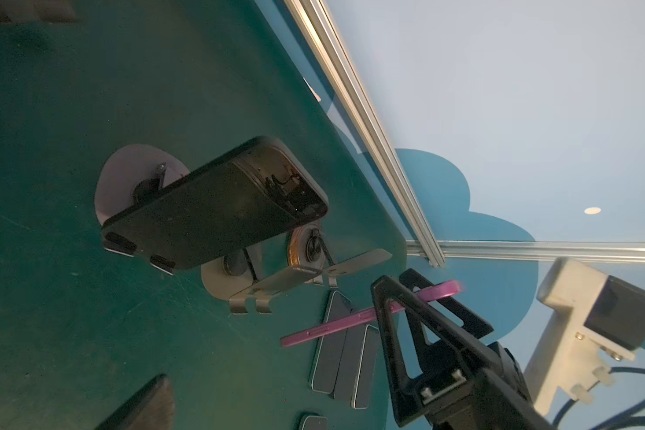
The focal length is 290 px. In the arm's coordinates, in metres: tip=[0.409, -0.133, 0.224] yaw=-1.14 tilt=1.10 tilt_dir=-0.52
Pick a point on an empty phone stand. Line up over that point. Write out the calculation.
Empty phone stand: at (267, 284)
Going straight down, the gripper lands at: (60, 311)
Gap right in the image ≈ 0.122 m
Gap up in the image ≈ 0.007 m
Image right, in the arm's axes = (cos(yaw), sin(yaw)) = (cos(-1.14), sin(-1.14)) = (0.418, -0.909)
Image up, in the arm's axes = (-sin(yaw), cos(yaw)) = (0.909, 0.418)
Move = gap right × image right + gap up × image up = 0.122 × (0.418, -0.909) + 0.007 × (0.909, 0.418) = (0.057, -0.108) m
Target = tip + move = (0.409, -0.133) + (0.057, -0.108) = (0.466, -0.241) m
Length of the move = √(0.057² + (-0.108)²) = 0.122 m
Lined up already (within 0.02 m)? 0.122 ≥ 0.02, so no
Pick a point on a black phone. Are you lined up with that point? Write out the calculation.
Black phone: at (216, 205)
Going straight down, the gripper lands at: (60, 311)
Gap right in the image ≈ 0.036 m
Gap up in the image ≈ 0.063 m
Image right, in the arm's axes = (cos(yaw), sin(yaw)) = (cos(-1.14), sin(-1.14)) = (0.418, -0.909)
Image up, in the arm's axes = (-sin(yaw), cos(yaw)) = (0.909, 0.418)
Move = gap right × image right + gap up × image up = 0.036 × (0.418, -0.909) + 0.063 × (0.909, 0.418) = (0.072, -0.006) m
Target = tip + move = (0.409, -0.133) + (0.072, -0.006) = (0.481, -0.139) m
Length of the move = √(0.072² + (-0.006)²) = 0.072 m
Lined up (within 0.02 m)? 0.072 ≥ 0.02, so no
